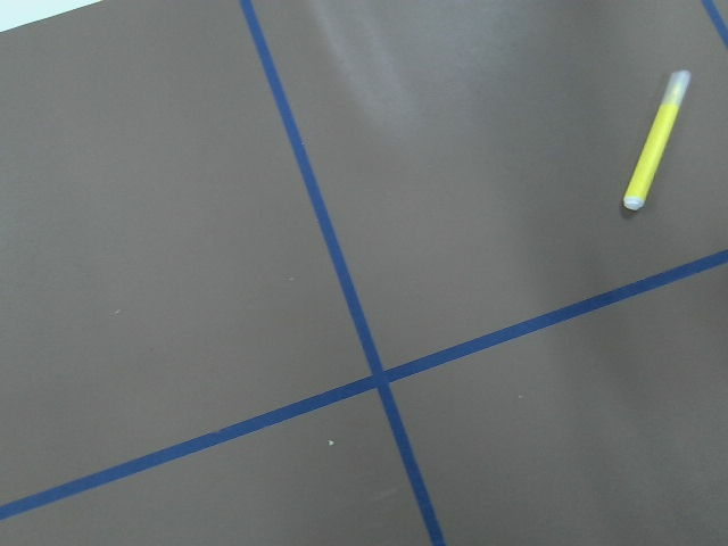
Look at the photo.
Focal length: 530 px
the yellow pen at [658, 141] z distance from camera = 443 millimeters.
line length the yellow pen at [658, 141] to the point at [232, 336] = 390 millimeters.
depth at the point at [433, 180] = 452 millimeters.
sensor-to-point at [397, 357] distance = 427 millimeters.
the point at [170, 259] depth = 442 millimeters.
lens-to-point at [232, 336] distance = 431 millimeters.
